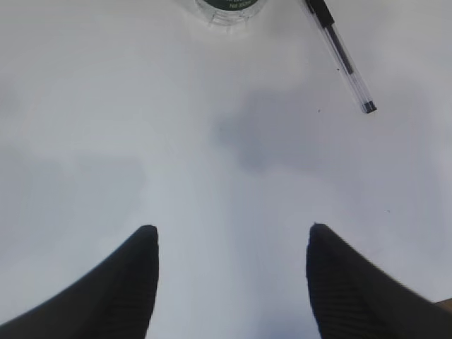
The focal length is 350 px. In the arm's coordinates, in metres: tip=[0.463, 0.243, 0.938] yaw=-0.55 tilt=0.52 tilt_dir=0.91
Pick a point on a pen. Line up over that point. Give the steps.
Pen: pixel (354, 73)
Where the gripper would land: (216, 226)
Offset right in the image ≈ 0.115 m
Offset up in the image ≈ 0.129 m
Image right, in the arm's axes = (cos(yaw), sin(yaw)) = (cos(-0.55), sin(-0.55)) = (0.853, -0.523)
Image up, in the arm's axes = (-sin(yaw), cos(yaw)) = (0.523, 0.853)
Move = offset right × image right + offset up × image up = 0.115 × (0.853, -0.523) + 0.129 × (0.523, 0.853) = (0.166, 0.050) m
Goal = tip + move = (0.463, 0.243) + (0.166, 0.050) = (0.629, 0.293) m
Length of the move = √(0.166² + 0.050²) = 0.173 m
Lined up to begin with (within 0.02 m)? 0.173 ≥ 0.02, so no
